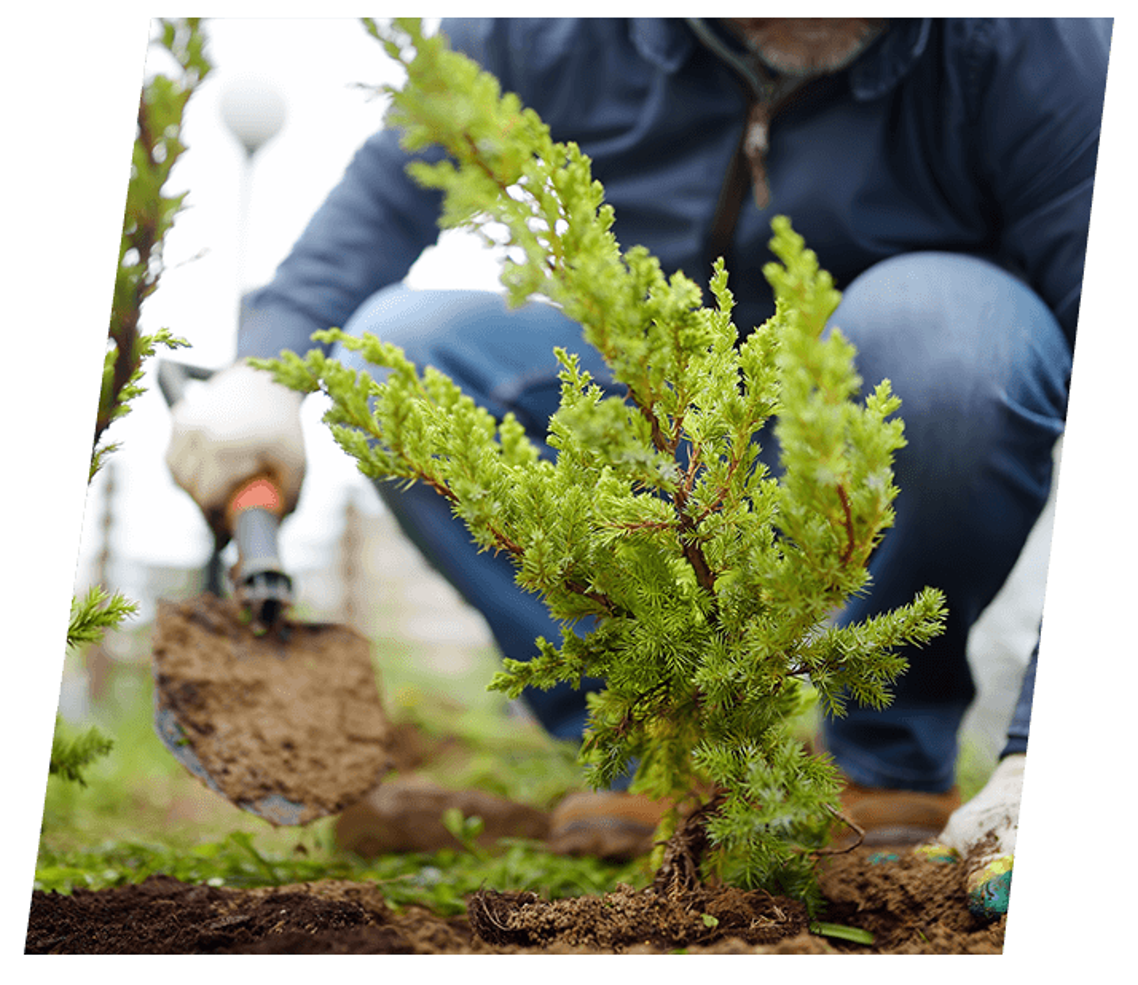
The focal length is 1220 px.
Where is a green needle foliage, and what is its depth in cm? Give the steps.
Location: (654, 485)
Opposite edges: (405, 26), (832, 823)
Size in the image = √((832 − 405)² + (823 − 26)²) = 904 px
Physical size ≈ 54.5 cm
Distance from the camera = focal length × physical size ÷ size in the image = 1220 × 54.5 ÷ 904 = 73.6 cm
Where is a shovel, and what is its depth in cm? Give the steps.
Location: (265, 679)
Opposite edges: (160, 361), (310, 820)
Size in the image = √((310 − 160)² + (820 − 361)²) = 483 px
Physical size ≈ 38.0 cm
Distance from the camera = focal length × physical size ÷ size in the image = 1220 × 38.0 ÷ 483 = 96.0 cm
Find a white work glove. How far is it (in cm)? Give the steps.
Location: (236, 440)
Opposite edges: (196, 502), (274, 381)
Size in the image = √((274 − 196)² + (502 − 381)²) = 144 px
Physical size ≈ 10.9 cm
Distance from the camera = focal length × physical size ÷ size in the image = 1220 × 10.9 ÷ 144 = 92.3 cm
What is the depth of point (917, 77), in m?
1.025
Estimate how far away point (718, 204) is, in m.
1.062
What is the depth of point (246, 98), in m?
0.964
